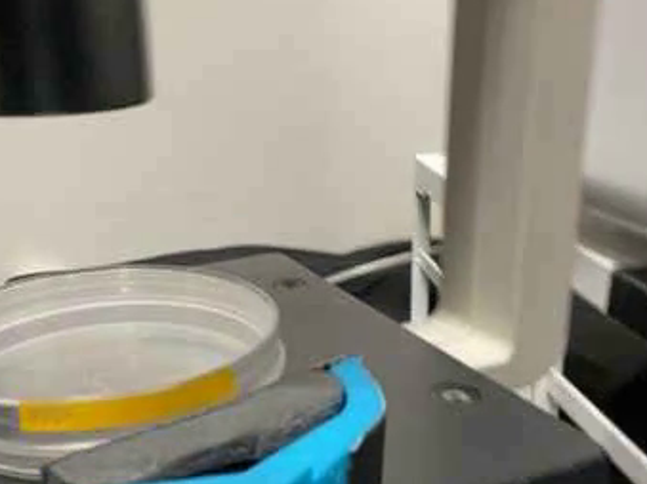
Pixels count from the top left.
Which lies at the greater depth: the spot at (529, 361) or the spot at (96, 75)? The spot at (529, 361) sits farther back.
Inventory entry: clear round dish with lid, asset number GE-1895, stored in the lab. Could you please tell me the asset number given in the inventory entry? The asset number is GE-1895.
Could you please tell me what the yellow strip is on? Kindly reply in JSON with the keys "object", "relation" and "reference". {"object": "yellow strip", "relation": "on", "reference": "side of the clear round dish"}
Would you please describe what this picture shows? A clear round dish with a yellow strip on its side sits near a grey and bright blue piece over a dark platform, with a pale upright post to the right and a black cylinder at the upper left.
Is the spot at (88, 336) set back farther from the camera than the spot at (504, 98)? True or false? false
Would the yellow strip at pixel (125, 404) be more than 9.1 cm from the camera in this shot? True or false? true
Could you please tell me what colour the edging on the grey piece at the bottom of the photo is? The edging is bright blue.
